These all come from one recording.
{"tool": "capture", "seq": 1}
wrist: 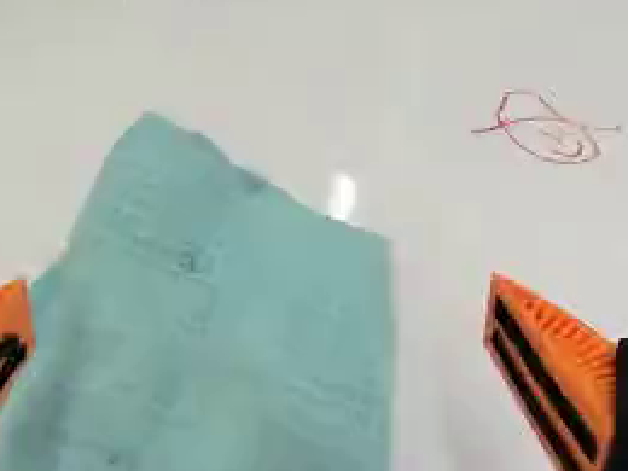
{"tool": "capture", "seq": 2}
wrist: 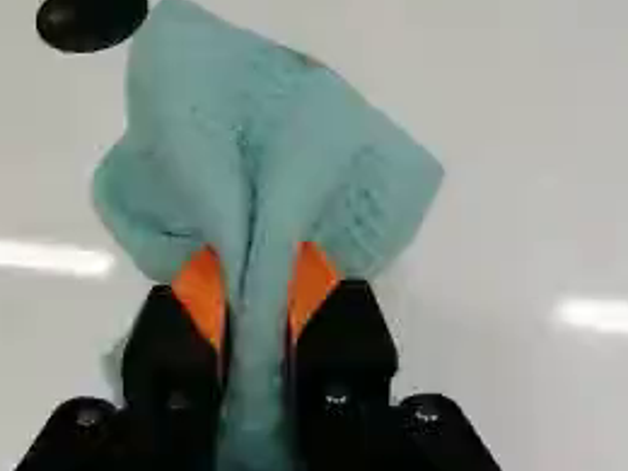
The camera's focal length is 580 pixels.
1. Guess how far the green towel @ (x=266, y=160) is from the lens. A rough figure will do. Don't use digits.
six inches
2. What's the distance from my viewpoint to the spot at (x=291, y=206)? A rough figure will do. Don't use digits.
six inches
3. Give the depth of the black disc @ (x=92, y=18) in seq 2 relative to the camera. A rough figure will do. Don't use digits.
sixteen inches
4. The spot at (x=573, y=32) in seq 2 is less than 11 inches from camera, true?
no
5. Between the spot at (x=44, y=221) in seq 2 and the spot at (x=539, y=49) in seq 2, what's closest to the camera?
the spot at (x=44, y=221) in seq 2
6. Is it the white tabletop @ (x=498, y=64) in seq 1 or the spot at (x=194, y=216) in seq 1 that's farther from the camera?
the white tabletop @ (x=498, y=64) in seq 1
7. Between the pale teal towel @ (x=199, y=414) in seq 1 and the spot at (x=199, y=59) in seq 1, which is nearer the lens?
the pale teal towel @ (x=199, y=414) in seq 1
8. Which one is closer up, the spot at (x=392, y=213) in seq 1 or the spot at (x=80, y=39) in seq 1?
the spot at (x=392, y=213) in seq 1
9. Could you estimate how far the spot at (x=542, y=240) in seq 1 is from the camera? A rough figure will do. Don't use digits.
thirteen inches
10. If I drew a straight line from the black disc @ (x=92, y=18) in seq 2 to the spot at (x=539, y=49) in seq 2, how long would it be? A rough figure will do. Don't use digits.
thirteen inches
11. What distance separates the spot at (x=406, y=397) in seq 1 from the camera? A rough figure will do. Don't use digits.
ten inches
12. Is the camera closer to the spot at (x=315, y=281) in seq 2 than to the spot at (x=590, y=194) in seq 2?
yes
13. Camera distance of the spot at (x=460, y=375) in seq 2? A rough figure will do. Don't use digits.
twelve inches
